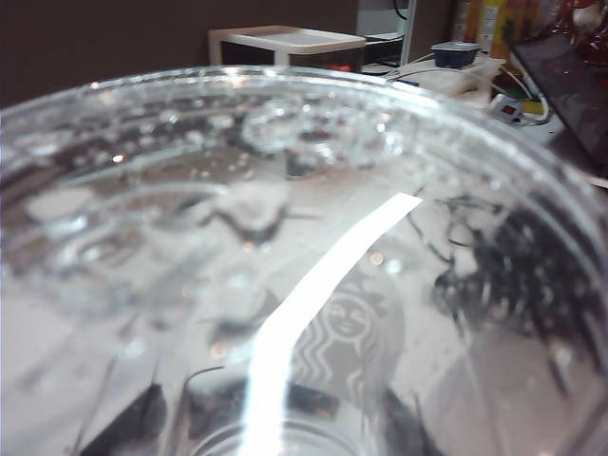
Depth-wise, which is further back, the spot at x=280, y=51 or the spot at x=543, y=139? Answer: the spot at x=543, y=139
How far are the spot at x=280, y=51 and the spot at x=504, y=118 from each other? Answer: 18.8 inches
Less than 16 inches from the camera: is that where the spot at x=484, y=51 is? Answer yes or no. Answer: no
Depth ordering question: the spot at x=282, y=50 in front of the spot at x=448, y=23 relative to the camera? Answer yes or no. Answer: yes
Which is closer to where the photo was taken from, the spot at x=504, y=118 or the spot at x=447, y=24? Answer: the spot at x=504, y=118
Next, the distance between the spot at x=448, y=23 and the spot at x=447, y=24. Answer: 0.2 inches
How far is the spot at x=543, y=139 from the spot at x=484, y=51? Answer: 15.3 inches
